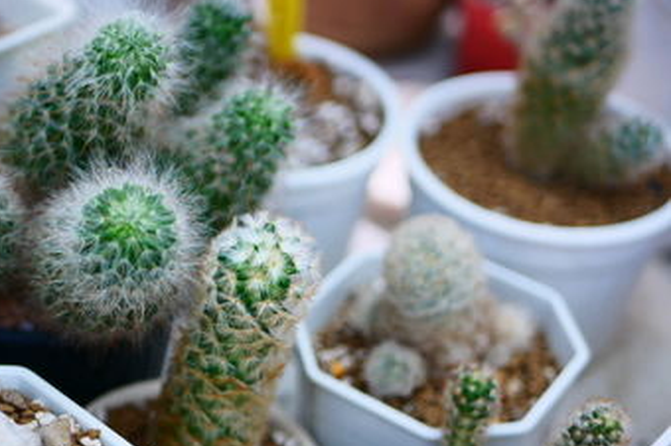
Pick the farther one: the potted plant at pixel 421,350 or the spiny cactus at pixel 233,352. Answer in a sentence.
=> I'd go with the potted plant.
